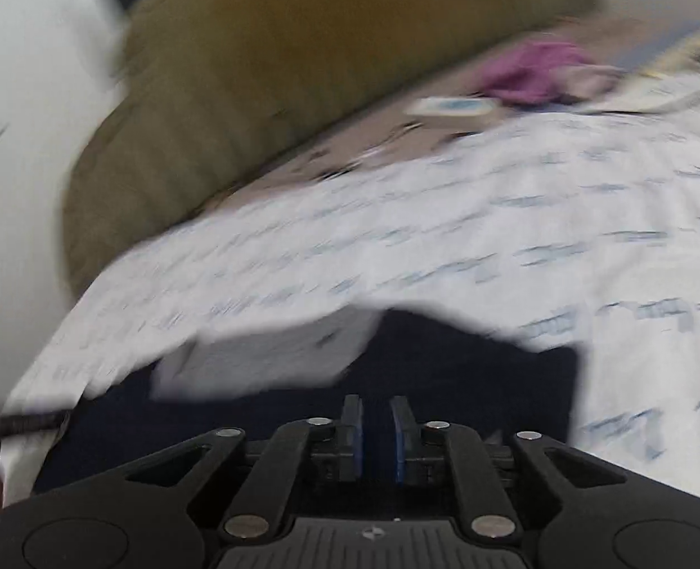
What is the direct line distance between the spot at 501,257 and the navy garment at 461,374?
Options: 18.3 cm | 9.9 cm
9.9 cm
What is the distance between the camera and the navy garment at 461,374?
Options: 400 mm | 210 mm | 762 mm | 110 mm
210 mm
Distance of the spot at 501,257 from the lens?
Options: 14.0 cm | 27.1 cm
27.1 cm
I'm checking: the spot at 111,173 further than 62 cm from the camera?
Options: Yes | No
Yes
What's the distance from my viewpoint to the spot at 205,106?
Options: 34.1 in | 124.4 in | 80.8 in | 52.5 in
34.1 in
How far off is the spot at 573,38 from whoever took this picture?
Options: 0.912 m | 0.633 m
0.912 m
